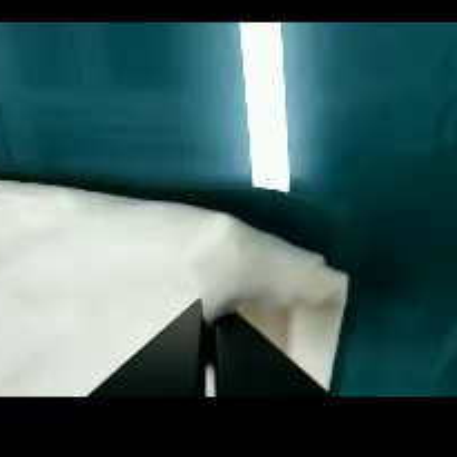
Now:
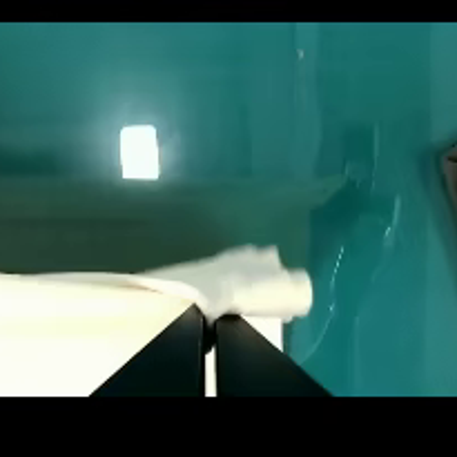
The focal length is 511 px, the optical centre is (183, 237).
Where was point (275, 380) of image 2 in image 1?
on the gripper
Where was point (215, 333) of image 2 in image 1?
on the gripper
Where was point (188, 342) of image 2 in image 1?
on the gripper
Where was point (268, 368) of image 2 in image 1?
on the gripper
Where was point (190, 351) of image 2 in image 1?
on the gripper
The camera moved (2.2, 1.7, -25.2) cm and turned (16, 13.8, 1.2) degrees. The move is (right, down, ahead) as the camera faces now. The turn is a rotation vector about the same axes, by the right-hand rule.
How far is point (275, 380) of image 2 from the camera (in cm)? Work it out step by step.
Same point in image 1: it moves with the camera, so can't triangulate
Depth ≈ 10.9 cm
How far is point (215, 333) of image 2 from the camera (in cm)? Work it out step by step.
Same point in image 1: it moves with the camera, so can't triangulate
Depth ≈ 14.4 cm
